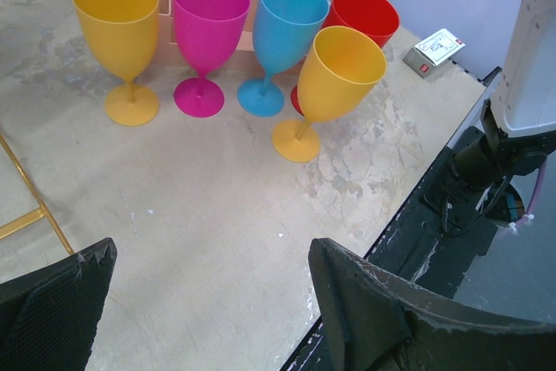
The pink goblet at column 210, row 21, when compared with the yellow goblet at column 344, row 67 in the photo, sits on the left.
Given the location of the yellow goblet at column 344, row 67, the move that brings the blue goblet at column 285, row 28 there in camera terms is 7cm right, 3cm down and 3cm forward.
